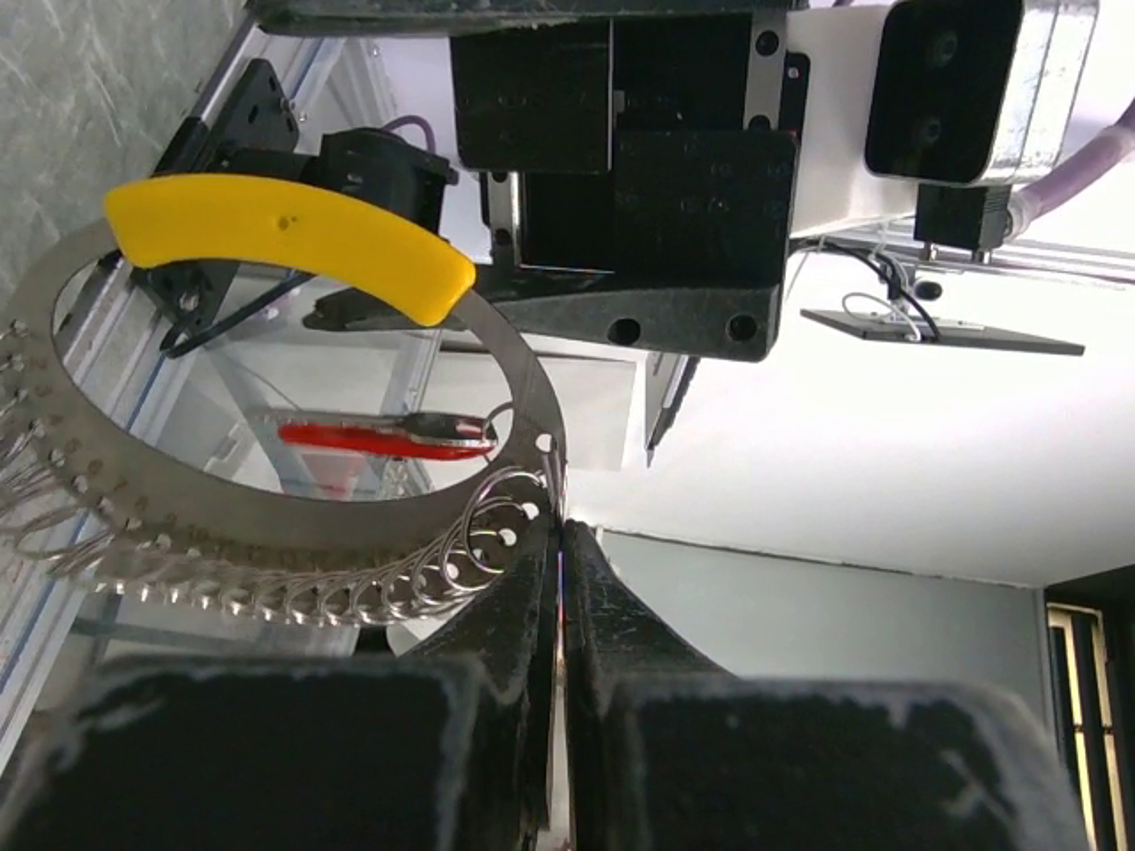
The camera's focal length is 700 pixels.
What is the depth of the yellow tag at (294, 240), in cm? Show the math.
True span ≈ 7.1 cm
Opposite edges: (104, 201), (474, 278)
Apparent span = √((474 - 104)² + (278 - 201)²) = 378 px
Depth = focal length × true span / apparent span = 700 × 7.1 / 378 = 13.1 cm
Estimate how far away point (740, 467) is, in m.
1.830
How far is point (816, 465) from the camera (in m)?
1.762
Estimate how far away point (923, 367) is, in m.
1.274
